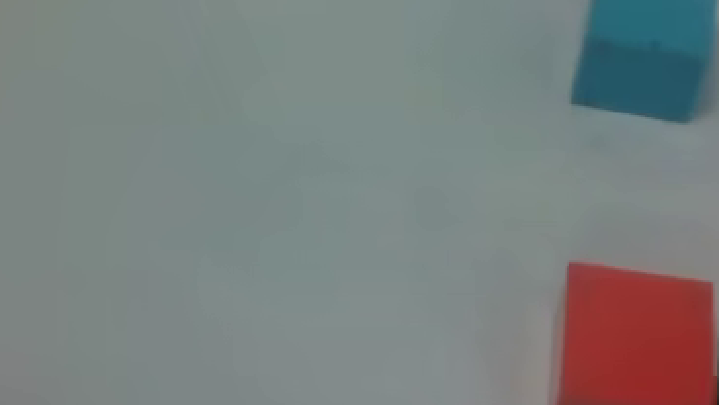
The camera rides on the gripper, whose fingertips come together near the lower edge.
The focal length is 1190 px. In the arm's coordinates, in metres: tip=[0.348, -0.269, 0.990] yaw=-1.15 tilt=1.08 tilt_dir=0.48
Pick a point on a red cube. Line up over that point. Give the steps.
Red cube: pixel (632, 359)
Spot straight below the gripper: below the picture
Offset right in the picture ≈ 0.078 m
Offset up in the picture ≈ 0.094 m
Picture right, in the arm's axes = (cos(yaw), sin(yaw)) = (cos(-1.15), sin(-1.15)) = (0.408, -0.913)
Picture up, in the arm's axes = (-sin(yaw), cos(yaw)) = (0.913, 0.408)
Move = offset right * picture right + offset up * picture up = 0.078 * (0.408, -0.913) + 0.094 * (0.913, 0.408) = (0.118, -0.033) m
New position = tip + move = (0.348, -0.269) + (0.118, -0.033) = (0.466, -0.302) m
Length of the move = sqrt(0.118^2 + (-0.033)^2) = 0.123 m
Already lined up (within 0.02 m)? 0.123 >= 0.02, so no
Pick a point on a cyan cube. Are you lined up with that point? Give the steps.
Cyan cube: pixel (649, 34)
Spot straight below the gripper: below the picture
Offset right in the picture ≈ 0.103 m
Offset up in the picture ≈ 0.199 m
Picture right, in the arm's axes = (cos(yaw), sin(yaw)) = (cos(-1.15), sin(-1.15)) = (0.408, -0.913)
Picture up, in the arm's axes = (-sin(yaw), cos(yaw)) = (0.913, 0.408)
Move = offset right * picture right + offset up * picture up = 0.103 * (0.408, -0.913) + 0.199 * (0.913, 0.408) = (0.224, -0.013) m
New position = tip + move = (0.348, -0.269) + (0.224, -0.013) = (0.572, -0.282) m
Length of the move = sqrt(0.224^2 + (-0.013)^2) = 0.224 m
Lined up (within 0.02 m)? 0.224 >= 0.02, so no
